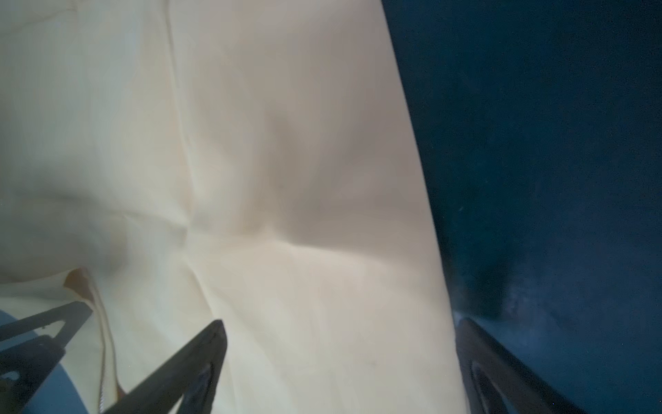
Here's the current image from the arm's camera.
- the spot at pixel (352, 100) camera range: 10.4 centimeters.
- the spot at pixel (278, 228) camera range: 13.0 centimeters.
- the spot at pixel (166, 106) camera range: 13.3 centimeters.
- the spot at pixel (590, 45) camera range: 7.6 centimeters.
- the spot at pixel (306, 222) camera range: 12.3 centimeters.
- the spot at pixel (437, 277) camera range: 10.8 centimeters.
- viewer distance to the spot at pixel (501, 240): 9.6 centimeters.
